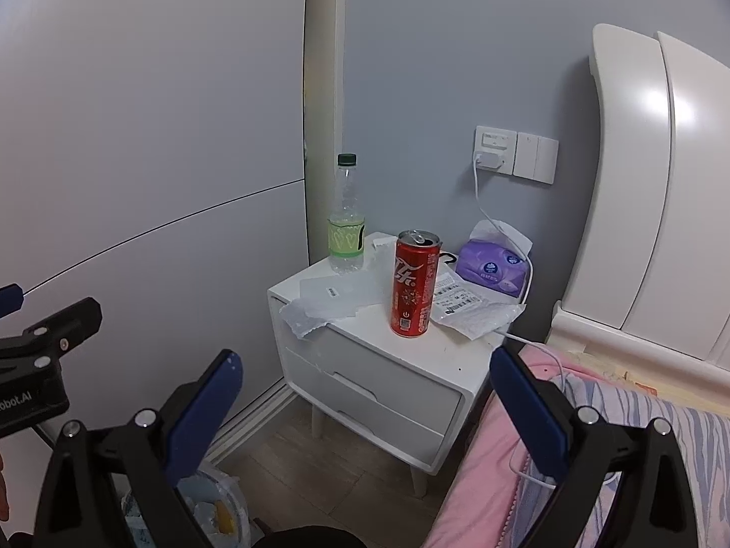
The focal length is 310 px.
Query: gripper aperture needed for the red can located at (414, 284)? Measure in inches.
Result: 2.1
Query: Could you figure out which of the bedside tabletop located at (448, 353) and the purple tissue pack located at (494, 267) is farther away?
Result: purple tissue pack
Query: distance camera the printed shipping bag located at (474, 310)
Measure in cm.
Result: 42.5
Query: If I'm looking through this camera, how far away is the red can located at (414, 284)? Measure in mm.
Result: 376
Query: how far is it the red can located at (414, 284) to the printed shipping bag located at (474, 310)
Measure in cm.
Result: 11.5
